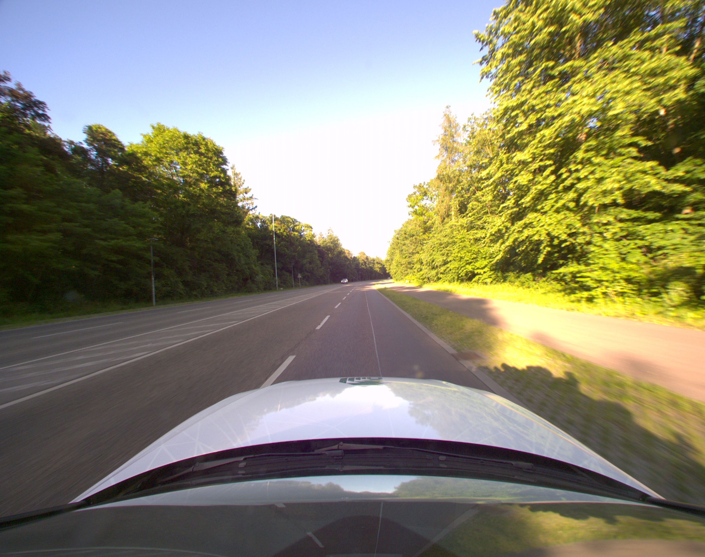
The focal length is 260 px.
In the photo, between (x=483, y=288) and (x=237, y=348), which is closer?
(x=237, y=348)

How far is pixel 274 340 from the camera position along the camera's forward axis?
22.3 feet

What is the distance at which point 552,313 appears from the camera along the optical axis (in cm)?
942

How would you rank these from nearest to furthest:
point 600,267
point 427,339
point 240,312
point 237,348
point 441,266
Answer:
point 237,348 < point 427,339 < point 600,267 < point 240,312 < point 441,266

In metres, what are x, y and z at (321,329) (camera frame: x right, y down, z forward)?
(-1.12, 1.63, 8.25)

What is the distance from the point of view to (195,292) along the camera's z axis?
26949 mm

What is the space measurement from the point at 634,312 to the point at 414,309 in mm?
7408

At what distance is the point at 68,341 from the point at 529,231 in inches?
674

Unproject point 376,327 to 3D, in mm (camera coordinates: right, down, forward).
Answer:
(605, 1576, 8397)

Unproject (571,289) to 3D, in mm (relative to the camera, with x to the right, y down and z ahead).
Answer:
(9848, 580, 12167)

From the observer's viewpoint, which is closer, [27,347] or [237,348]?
[237,348]

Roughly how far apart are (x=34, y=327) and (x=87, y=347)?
710cm

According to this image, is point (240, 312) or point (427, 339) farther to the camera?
point (240, 312)

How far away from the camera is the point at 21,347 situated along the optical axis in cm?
708

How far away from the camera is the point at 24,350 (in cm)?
663

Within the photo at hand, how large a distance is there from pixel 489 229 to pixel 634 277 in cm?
643

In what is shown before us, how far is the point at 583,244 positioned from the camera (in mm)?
12148

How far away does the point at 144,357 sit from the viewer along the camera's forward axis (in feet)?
18.3

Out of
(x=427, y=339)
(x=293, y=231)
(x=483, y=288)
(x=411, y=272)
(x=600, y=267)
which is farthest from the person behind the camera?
(x=293, y=231)

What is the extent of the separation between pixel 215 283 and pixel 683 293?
117 feet

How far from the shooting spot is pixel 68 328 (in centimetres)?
1012

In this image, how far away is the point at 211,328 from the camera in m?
8.99

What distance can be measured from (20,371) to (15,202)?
43.6 feet
